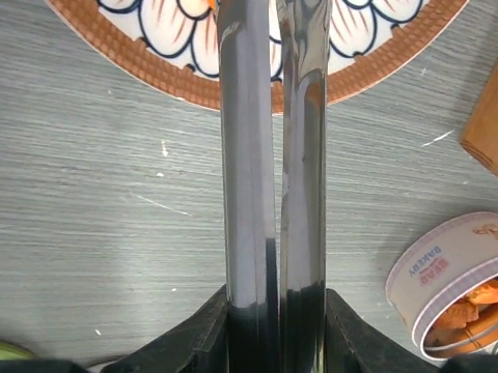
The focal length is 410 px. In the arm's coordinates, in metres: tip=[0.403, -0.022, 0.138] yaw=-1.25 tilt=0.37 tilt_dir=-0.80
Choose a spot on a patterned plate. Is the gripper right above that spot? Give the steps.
Patterned plate: at (159, 37)
Spot straight below the gripper: (209, 144)
Gap right in the image ≈ -0.019 m
Gap up in the image ≈ 0.065 m
Image right, in the arm's axes = (cos(yaw), sin(yaw)) = (cos(-1.25), sin(-1.25)) = (0.315, -0.949)
Image up, in the arm's axes = (-sin(yaw), cos(yaw)) = (0.949, 0.315)
Move = gap right · image right + gap up · image up = -0.019 · (0.315, -0.949) + 0.065 · (0.949, 0.315) = (0.056, 0.039) m
Target = tip + move = (0.403, -0.022) + (0.056, 0.039) = (0.459, 0.017) m
Distance to move = √(0.056² + 0.039²) = 0.068 m
Lined up (within 0.02 m)? 0.068 ≥ 0.02, so no
